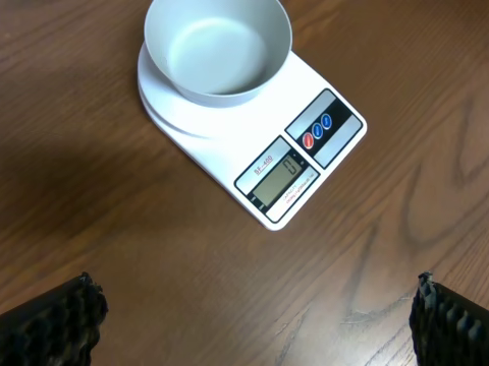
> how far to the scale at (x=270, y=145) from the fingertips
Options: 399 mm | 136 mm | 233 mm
233 mm
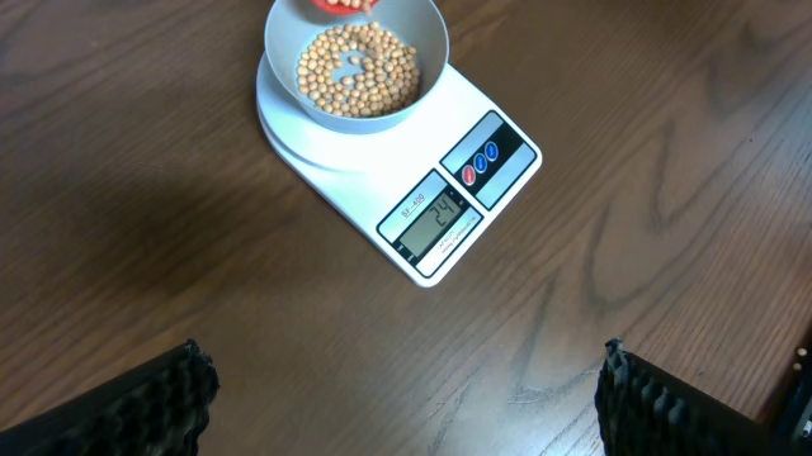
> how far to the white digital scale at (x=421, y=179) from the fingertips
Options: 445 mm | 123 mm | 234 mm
234 mm
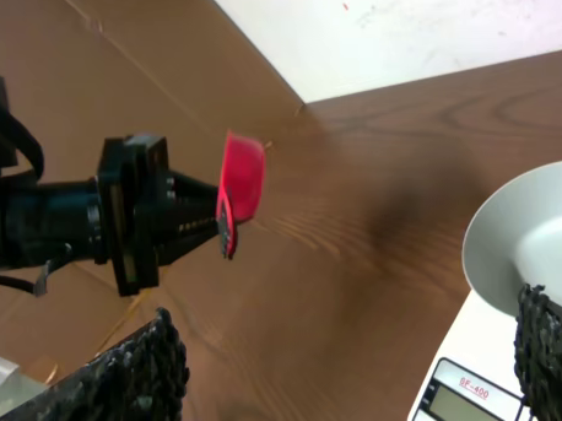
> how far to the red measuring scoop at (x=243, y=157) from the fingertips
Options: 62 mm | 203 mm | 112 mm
203 mm
